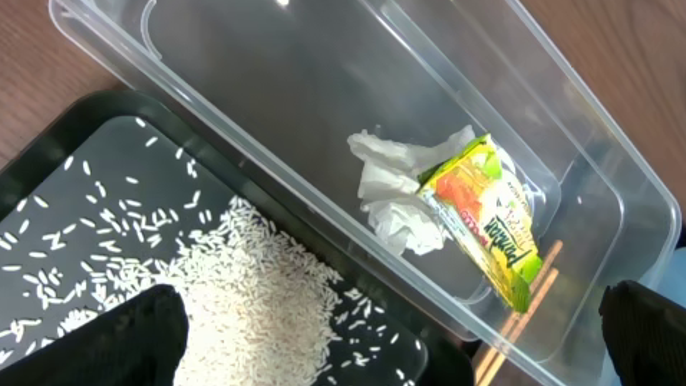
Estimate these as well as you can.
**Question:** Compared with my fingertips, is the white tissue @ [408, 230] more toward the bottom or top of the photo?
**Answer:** The white tissue @ [408, 230] is closer to the top edge than the fingertips.

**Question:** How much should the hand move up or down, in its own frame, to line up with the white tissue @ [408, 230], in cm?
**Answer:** It's 8.9 centimetres down.

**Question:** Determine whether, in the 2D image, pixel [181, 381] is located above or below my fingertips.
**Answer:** Pixel [181, 381] appears below the fingertips in the 2D image.

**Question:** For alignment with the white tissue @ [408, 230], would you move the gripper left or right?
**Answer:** Going by the photo, right.

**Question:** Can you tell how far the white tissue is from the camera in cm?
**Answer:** About 26.5 centimetres from the camera.

